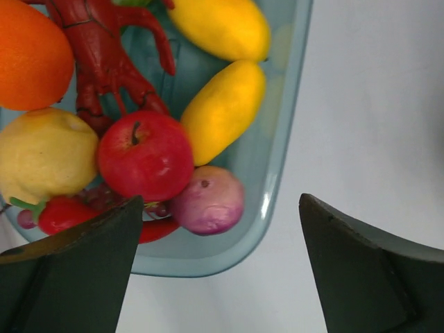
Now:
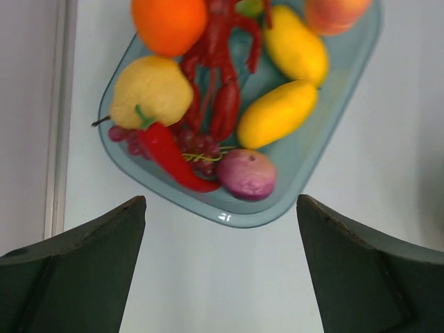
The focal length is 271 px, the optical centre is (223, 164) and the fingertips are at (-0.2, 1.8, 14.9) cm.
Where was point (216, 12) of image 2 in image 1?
[84, 19]
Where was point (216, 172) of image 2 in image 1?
[170, 210]
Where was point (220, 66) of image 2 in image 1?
[125, 85]
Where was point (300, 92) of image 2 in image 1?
[236, 79]
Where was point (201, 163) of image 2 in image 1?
[146, 209]
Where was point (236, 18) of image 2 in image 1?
[118, 15]
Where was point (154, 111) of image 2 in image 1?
[46, 187]
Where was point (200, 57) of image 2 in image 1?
[93, 84]
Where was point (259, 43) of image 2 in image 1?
[161, 36]
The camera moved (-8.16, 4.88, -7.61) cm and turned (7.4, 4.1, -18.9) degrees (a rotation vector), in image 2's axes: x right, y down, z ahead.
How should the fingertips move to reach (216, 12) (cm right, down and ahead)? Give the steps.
In image 1: (84, 19)
Lens distortion: small
Corrected for the turn = (84, 19) rotated by (-7.4, -4.1, 18.9) degrees = (117, 19)
Parallax in x = 117 - 216 = -99 px
Pixels from centre = 117 - 223 = -106 px
Depth = (focal length * move right - pixels from centre * move ahead) / parallax = (271 * (-8.16) - (-106) * (-7.61)) / (-99) = (-2211.36 - 806.66) / (-99) = -3018.02 / (-99) = 30.5 cm
Right of the camera = (x - centre x) * depth / focal length = (216 - 223) * 30.5 / 271 = -0.8 cm
Down from the camera = (y - centre y) * depth / focal length = (12 - 164) * 30.5 / 271 = -17.1 cm
Offset = (right, down, depth) - fingertips = (-0.8, -17.1, 30.5) - (-0.2, 1.8, 14.9) = (-0.6, -18.9, 15.6) cm
Would closing now pinch that exact spot? no
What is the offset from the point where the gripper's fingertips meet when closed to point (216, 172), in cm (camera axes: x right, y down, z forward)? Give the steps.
In image 1: (170, 210)
Lens distortion: small
Corrected for the turn = (170, 210) rotated by (-7.4, -4.1, 18.9) degrees = (130, 223)
Parallax in x = 130 - 216 = -86 px
Pixels from centre = 130 - 223 = -93 px
Depth = (focal length * move right - pixels from centre * move ahead) / parallax = (271 * (-8.16) - (-93) * (-7.61)) / (-86) = (-2211.36 - 707.73) / (-86) = -2919.09 / (-86) = 33.9 cm
Right of the camera = (x - centre x) * depth / focal length = (216 - 223) * 33.9 / 271 = -0.9 cm
Down from the camera = (y - centre y) * depth / focal length = (172 - 164) * 33.9 / 271 = 1.0 cm
Offset = (right, down, depth) - fingertips = (-0.9, 1.0, 33.9) - (-0.2, 1.8, 14.9) = (-0.7, -0.8, 19.0) cm
Would closing now pinch that exact spot? no
